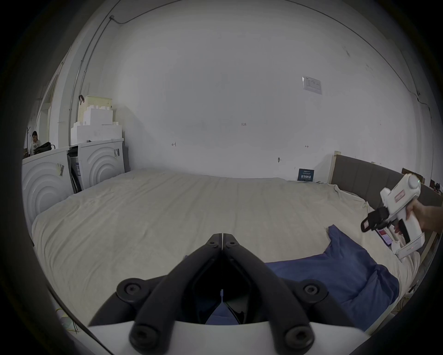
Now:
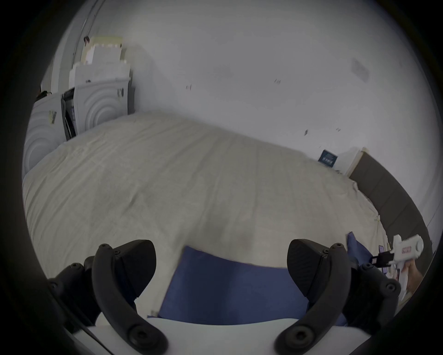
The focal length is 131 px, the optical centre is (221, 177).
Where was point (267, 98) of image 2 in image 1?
[238, 141]
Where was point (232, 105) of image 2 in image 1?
[212, 154]
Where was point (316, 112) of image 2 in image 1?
[282, 139]
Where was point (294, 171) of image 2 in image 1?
[271, 195]
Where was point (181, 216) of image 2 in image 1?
[181, 239]
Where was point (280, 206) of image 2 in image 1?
[256, 223]
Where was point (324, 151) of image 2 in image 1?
[300, 170]
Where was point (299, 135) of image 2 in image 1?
[273, 164]
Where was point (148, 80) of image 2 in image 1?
[139, 140]
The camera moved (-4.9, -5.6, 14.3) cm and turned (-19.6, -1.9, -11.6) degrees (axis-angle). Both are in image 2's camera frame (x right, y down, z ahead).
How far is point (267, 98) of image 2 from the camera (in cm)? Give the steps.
Match in image 1: (238, 141)
Lens distortion: too large to triangulate
Depth ≈ 79.0 cm
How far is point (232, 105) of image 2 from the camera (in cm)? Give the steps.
Match in image 1: (212, 154)
Lens distortion: too large to triangulate
Depth ≈ 87.6 cm
